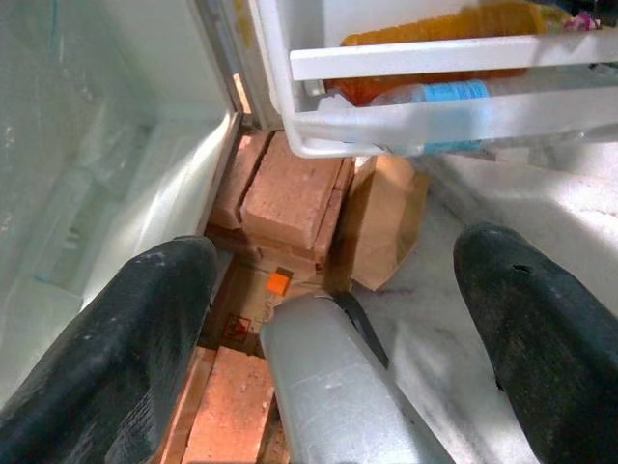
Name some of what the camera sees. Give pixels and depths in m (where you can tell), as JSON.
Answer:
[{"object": "door shelf", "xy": [453, 59], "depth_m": 0.307}, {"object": "clear bottle", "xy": [433, 94]}]

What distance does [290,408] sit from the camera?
0.197 metres

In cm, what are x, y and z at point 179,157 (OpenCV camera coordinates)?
(-15.3, -8.5, 45.1)

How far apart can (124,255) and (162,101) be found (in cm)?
19.2

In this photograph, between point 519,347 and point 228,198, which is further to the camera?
point 228,198

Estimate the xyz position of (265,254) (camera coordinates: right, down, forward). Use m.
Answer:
(-0.075, 0.036, 0.620)

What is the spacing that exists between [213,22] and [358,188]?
354mm

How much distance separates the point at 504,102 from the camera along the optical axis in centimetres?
33.9

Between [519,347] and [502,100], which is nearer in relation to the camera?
[519,347]

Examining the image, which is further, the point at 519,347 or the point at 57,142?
the point at 57,142

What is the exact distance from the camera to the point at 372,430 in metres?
0.172

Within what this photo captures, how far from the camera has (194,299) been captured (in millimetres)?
84

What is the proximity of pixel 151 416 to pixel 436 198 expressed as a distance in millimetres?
678

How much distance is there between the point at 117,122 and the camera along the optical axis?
1.372ft

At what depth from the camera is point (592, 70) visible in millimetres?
342

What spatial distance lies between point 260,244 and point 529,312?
0.525m

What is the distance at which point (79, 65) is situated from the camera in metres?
0.355

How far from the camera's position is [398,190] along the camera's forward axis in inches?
25.38
